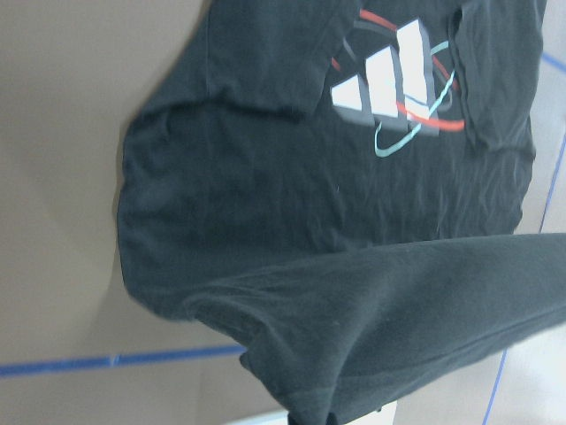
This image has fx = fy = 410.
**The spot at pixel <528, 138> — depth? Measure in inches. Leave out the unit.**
22.7

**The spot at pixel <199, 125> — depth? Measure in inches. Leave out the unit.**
13.2

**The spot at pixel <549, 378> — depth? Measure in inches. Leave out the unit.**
30.0

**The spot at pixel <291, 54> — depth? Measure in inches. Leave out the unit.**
14.3

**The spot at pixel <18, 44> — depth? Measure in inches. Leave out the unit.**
10.6

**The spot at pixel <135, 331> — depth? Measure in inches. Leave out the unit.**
13.7

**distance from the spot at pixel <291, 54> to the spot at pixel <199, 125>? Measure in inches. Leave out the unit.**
4.1

